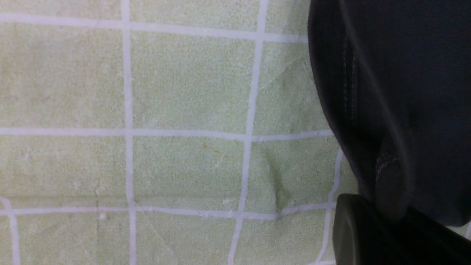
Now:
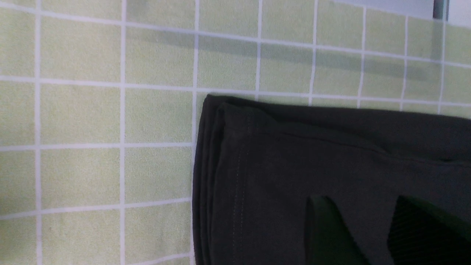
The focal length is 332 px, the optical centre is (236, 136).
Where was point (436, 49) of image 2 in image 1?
out of view
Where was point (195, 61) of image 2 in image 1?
out of view
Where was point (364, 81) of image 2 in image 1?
out of view
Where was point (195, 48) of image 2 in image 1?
out of view
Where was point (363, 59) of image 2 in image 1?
out of view
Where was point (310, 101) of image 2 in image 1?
out of view
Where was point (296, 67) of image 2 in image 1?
out of view
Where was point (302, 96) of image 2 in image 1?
out of view
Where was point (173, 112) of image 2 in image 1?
out of view
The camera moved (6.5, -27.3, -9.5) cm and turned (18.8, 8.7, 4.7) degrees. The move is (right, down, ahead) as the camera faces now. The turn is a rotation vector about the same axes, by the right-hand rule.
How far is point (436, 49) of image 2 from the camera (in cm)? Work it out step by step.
In image 1: out of view, so can't triangulate
Depth by eye ≈ 31.5 cm
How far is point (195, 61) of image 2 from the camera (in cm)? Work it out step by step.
In image 1: out of view, so can't triangulate
Depth by eye ≈ 22.8 cm
